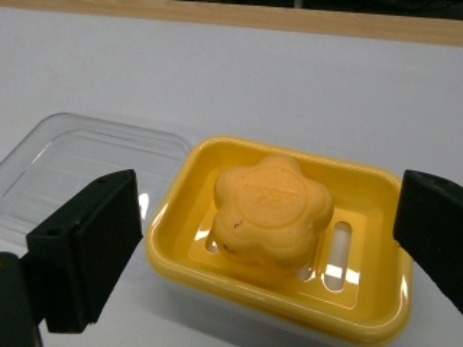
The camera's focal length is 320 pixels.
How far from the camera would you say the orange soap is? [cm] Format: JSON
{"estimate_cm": 15.4}
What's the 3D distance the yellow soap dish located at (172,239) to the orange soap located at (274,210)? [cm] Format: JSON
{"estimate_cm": 6.0}
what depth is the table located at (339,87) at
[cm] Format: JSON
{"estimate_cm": 27.7}
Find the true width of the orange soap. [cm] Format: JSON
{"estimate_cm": 6.0}
